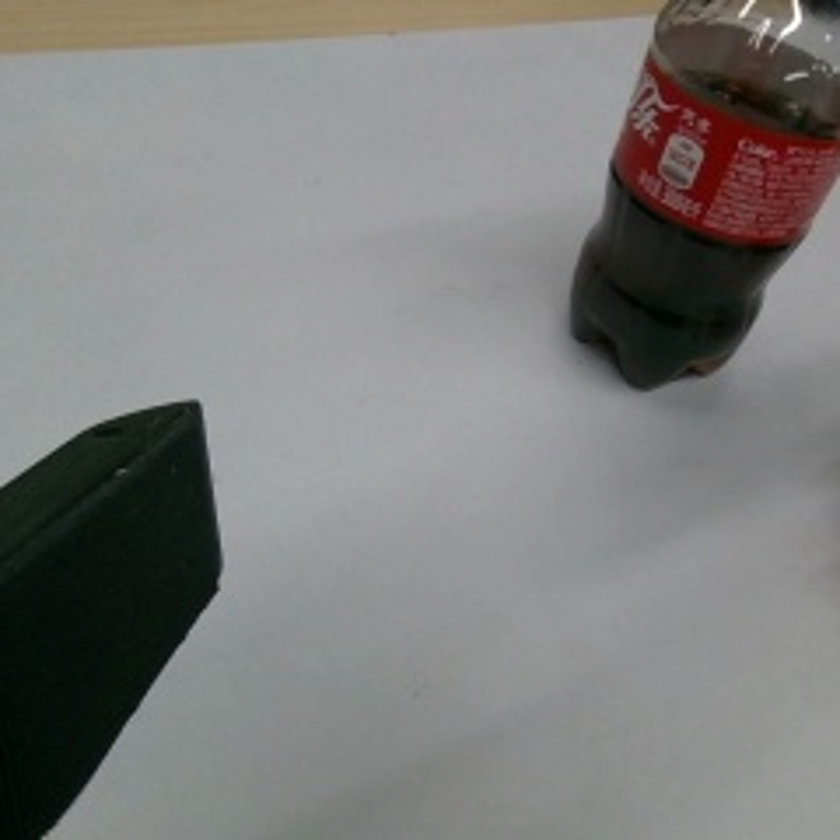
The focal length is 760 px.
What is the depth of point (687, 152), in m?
0.20
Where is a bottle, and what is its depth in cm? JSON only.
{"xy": [757, 96], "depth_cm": 18.7}
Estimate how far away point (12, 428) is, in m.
0.20
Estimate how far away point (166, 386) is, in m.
0.22
